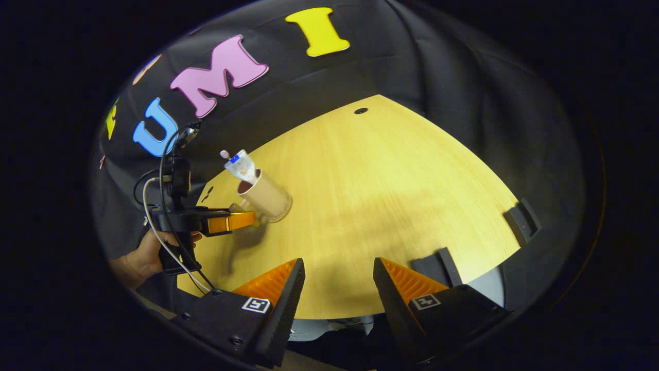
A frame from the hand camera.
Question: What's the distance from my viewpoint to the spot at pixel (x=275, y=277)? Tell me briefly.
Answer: The depth is 10.4 cm.

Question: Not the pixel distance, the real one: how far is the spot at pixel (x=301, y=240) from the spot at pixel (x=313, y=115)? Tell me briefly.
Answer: Around 60.0 cm, point to point.

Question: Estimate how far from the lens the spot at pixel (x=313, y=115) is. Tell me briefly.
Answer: That's 65.8 cm.

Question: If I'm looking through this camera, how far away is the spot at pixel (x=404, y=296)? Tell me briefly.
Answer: The spot at pixel (x=404, y=296) sits about 7.3 cm away.

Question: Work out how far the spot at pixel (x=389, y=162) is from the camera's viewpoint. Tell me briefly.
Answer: Somewhere near 33.5 cm.

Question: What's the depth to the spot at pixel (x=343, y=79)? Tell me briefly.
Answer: 52.6 cm, roughly.

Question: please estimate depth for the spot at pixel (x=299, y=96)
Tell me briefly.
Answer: Maybe 56.0 cm.

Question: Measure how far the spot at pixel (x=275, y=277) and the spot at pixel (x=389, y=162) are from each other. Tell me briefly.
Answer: It comes to 32.0 cm.

